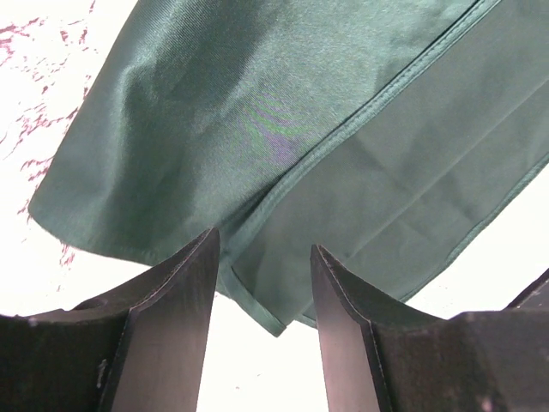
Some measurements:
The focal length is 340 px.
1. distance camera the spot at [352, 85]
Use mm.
Roughly 164 mm
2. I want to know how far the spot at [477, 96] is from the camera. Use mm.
Roughly 180 mm
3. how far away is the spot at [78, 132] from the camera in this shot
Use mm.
Roughly 136 mm
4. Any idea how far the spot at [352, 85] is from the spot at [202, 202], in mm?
Roughly 96 mm
